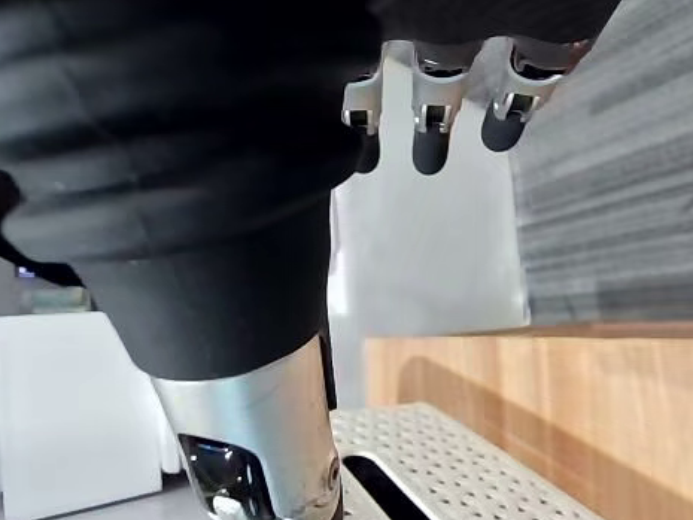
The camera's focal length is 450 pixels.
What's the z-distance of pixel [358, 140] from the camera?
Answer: Approximately 60 mm.
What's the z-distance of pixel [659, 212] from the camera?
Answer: Approximately 631 mm.
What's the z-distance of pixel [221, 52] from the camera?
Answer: Approximately 42 mm.
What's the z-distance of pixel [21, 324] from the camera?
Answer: Approximately 469 mm.
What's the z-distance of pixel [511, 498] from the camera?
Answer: Approximately 226 mm.
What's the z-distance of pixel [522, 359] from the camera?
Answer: Approximately 285 mm.
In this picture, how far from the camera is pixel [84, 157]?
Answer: Approximately 43 mm.
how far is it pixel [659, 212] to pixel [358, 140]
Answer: Approximately 723 mm.
